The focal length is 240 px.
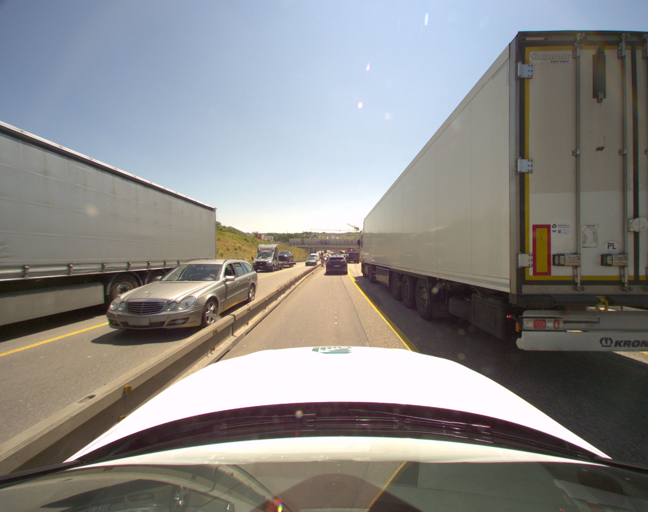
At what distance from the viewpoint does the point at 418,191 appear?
5754mm

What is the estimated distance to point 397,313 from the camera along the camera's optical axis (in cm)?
646

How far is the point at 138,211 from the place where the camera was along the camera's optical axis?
757cm

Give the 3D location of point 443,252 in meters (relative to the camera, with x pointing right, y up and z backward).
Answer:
(2.12, 0.04, -4.50)

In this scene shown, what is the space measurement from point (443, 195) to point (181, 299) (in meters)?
5.77

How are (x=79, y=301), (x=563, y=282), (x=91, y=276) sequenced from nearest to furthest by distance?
(x=563, y=282)
(x=79, y=301)
(x=91, y=276)

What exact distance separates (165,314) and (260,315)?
194 centimetres

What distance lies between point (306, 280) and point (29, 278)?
11875 millimetres

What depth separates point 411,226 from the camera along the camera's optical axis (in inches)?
247

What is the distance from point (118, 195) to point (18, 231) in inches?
102

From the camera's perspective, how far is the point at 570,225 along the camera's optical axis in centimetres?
230

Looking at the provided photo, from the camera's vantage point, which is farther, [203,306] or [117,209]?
[117,209]

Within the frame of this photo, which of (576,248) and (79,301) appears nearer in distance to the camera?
(576,248)

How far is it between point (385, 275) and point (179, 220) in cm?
842

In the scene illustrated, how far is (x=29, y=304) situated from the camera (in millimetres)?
4823

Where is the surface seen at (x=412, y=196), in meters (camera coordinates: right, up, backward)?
(2.15, 1.47, -6.21)

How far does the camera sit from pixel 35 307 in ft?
16.2

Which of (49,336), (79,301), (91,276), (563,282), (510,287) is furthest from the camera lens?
(91,276)

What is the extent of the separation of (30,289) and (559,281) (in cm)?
916

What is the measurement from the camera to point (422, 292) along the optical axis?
19.0 ft

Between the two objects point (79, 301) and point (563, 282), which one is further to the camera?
point (79, 301)

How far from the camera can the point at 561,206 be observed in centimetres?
229

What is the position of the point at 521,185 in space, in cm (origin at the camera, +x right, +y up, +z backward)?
(209, 74, -262)
